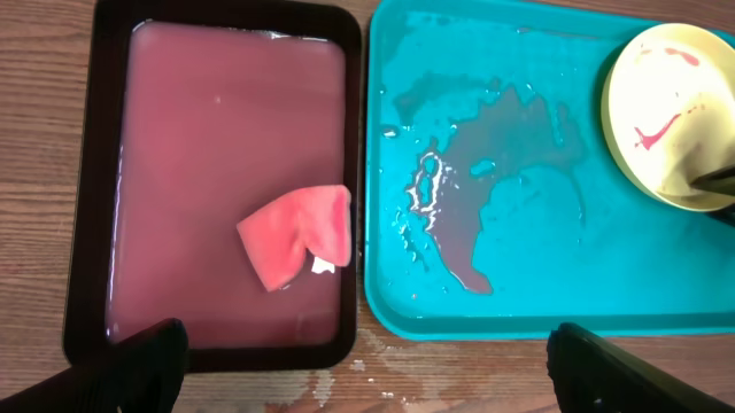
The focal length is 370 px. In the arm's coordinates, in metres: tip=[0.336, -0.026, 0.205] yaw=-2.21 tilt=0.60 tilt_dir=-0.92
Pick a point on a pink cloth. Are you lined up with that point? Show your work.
Pink cloth: at (300, 234)
Going straight down, the gripper lands at: (318, 280)
Error right in the picture ≈ -0.016 m
Error up in the picture ≈ 0.034 m
Picture right, in the arm's axes = (cos(yaw), sin(yaw)) = (cos(-2.21), sin(-2.21)) = (-0.597, -0.803)
Picture up, in the arm's axes = (-sin(yaw), cos(yaw)) = (0.803, -0.597)
Move = error right × picture right + error up × picture up = -0.016 × (-0.597, -0.803) + 0.034 × (0.803, -0.597) = (0.037, -0.007) m
New position = tip + move = (0.336, -0.026) + (0.037, -0.007) = (0.373, -0.033) m
Length of the move = √(0.037² + (-0.007)²) = 0.038 m
Lined up (within 0.02 m)? 0.038 ≥ 0.02, so no
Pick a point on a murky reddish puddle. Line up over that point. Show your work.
Murky reddish puddle: at (482, 172)
Going straight down, the gripper lands at: (318, 280)
Error right in the picture ≈ 0.143 m
Error up in the picture ≈ 0.094 m
Picture right, in the arm's axes = (cos(yaw), sin(yaw)) = (cos(-2.21), sin(-2.21)) = (-0.597, -0.803)
Picture up, in the arm's axes = (-sin(yaw), cos(yaw)) = (0.803, -0.597)
Move = error right × picture right + error up × picture up = 0.143 × (-0.597, -0.803) + 0.094 × (0.803, -0.597) = (-0.010, -0.171) m
New position = tip + move = (0.336, -0.026) + (-0.010, -0.171) = (0.326, -0.197) m
Length of the move = √((-0.010)² + (-0.171)²) = 0.171 m
Already lined up (within 0.02 m)? 0.171 ≥ 0.02, so no
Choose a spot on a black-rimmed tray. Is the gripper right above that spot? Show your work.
Black-rimmed tray: at (80, 231)
Going straight down, the gripper lands at: (318, 280)
Error right in the picture ≈ -0.161 m
Error up in the picture ≈ 0.034 m
Picture right, in the arm's axes = (cos(yaw), sin(yaw)) = (cos(-2.21), sin(-2.21)) = (-0.597, -0.803)
Picture up, in the arm's axes = (-sin(yaw), cos(yaw)) = (0.803, -0.597)
Move = error right × picture right + error up × picture up = -0.161 × (-0.597, -0.803) + 0.034 × (0.803, -0.597) = (0.123, 0.109) m
New position = tip + move = (0.336, -0.026) + (0.123, 0.109) = (0.459, 0.083) m
Length of the move = √(0.123² + 0.109²) = 0.164 m
Lined up (within 0.02 m)? 0.164 ≥ 0.02, so no
